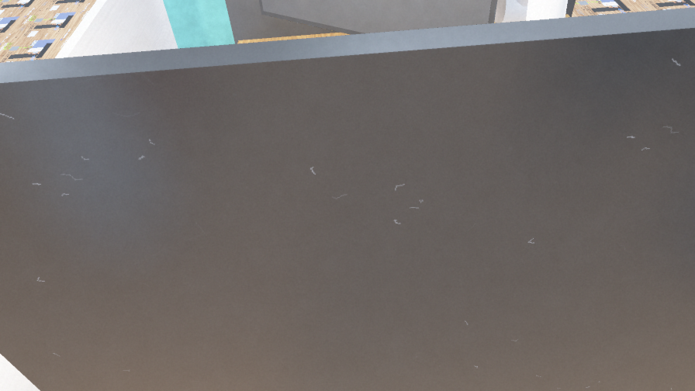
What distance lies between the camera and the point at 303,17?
1183 millimetres

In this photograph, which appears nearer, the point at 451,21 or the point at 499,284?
the point at 499,284

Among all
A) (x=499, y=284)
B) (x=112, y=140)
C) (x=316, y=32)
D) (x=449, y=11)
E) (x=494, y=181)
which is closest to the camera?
(x=112, y=140)

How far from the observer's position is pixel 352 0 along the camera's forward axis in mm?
1084

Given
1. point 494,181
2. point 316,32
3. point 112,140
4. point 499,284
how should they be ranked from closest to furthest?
point 112,140 → point 494,181 → point 499,284 → point 316,32

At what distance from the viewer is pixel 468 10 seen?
96.4cm

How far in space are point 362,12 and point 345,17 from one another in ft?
0.158

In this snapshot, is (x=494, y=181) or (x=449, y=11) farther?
(x=449, y=11)

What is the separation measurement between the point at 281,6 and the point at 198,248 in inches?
39.44

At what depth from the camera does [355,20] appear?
1.113m

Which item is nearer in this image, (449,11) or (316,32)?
(449,11)

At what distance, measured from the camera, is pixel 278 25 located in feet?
4.483

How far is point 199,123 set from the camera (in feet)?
0.836

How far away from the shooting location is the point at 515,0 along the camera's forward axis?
1.024 m

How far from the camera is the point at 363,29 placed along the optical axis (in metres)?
1.118

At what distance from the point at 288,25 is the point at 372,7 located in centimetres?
37.3

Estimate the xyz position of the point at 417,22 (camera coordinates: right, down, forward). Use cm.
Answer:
(14.4, -35.5, 103.6)

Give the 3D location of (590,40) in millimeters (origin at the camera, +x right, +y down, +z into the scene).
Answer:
(113, -72, 234)

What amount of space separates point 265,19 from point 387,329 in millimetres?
1142

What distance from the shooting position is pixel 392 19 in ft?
3.486

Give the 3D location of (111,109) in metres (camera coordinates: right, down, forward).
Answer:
(-0.115, -0.042, 0.246)

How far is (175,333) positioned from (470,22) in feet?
2.701

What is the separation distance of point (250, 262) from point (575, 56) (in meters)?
0.225
